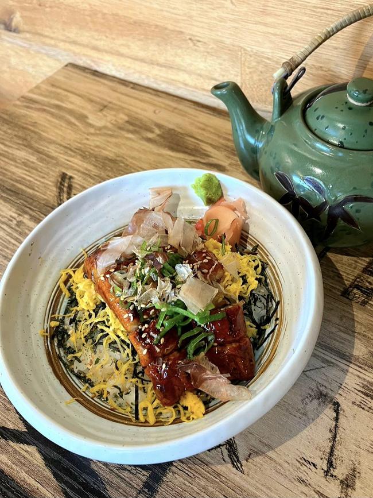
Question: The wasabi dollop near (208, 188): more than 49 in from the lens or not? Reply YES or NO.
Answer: NO.

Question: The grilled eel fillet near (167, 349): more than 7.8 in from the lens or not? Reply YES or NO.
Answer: YES.

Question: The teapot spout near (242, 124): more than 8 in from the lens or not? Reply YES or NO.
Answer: YES.

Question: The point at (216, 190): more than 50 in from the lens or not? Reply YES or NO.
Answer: NO.

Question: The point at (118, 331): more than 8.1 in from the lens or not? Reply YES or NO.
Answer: YES.

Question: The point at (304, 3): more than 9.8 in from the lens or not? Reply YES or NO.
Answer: YES.

